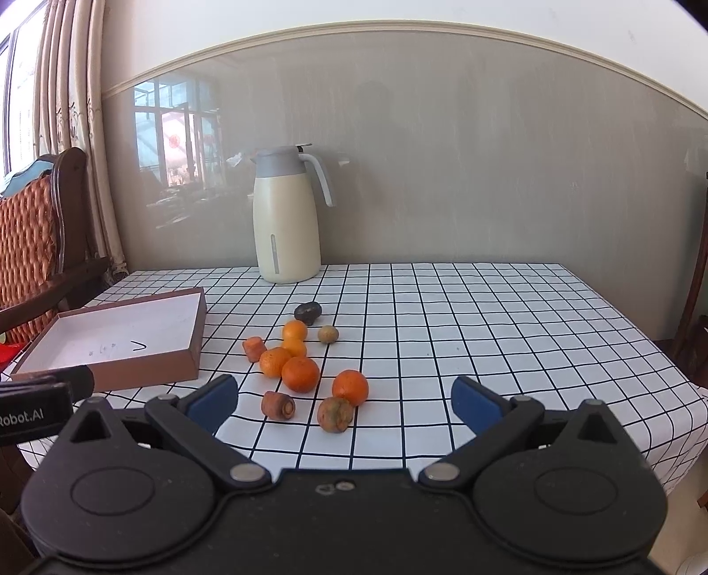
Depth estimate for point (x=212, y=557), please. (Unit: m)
0.034 m.
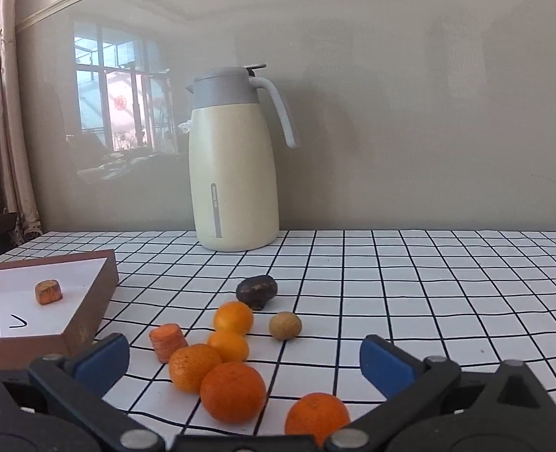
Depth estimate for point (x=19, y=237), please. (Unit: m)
0.700 m.
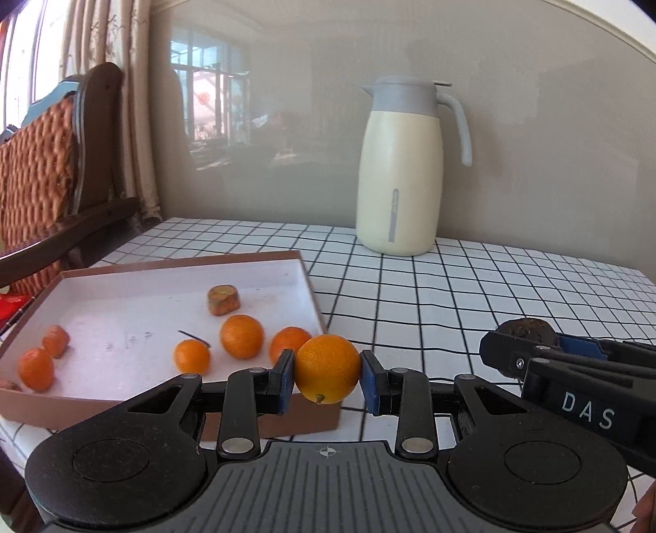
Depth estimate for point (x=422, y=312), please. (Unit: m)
0.324 m.
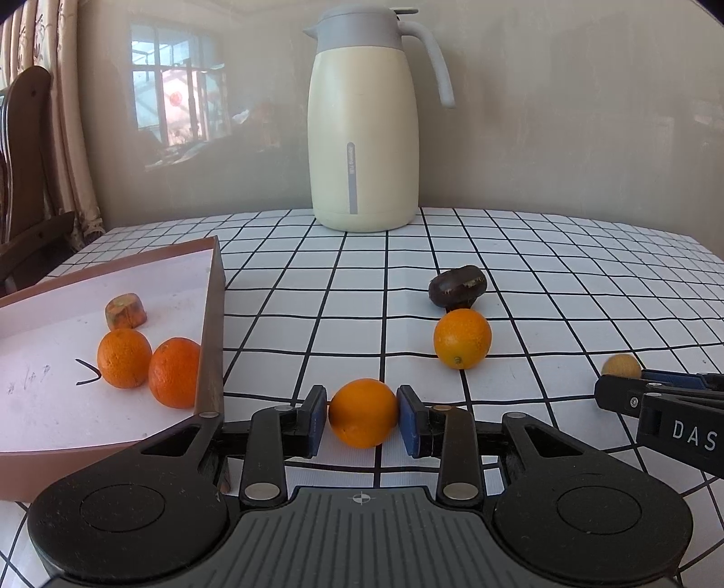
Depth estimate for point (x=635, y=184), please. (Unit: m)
0.403 m.
